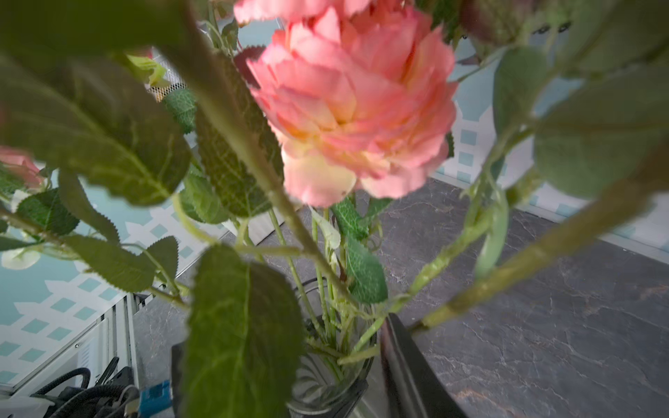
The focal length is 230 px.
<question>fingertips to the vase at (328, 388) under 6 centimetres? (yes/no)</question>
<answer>yes</answer>
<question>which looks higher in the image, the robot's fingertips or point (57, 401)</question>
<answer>the robot's fingertips</answer>
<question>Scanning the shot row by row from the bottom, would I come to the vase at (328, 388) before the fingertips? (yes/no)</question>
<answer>yes</answer>
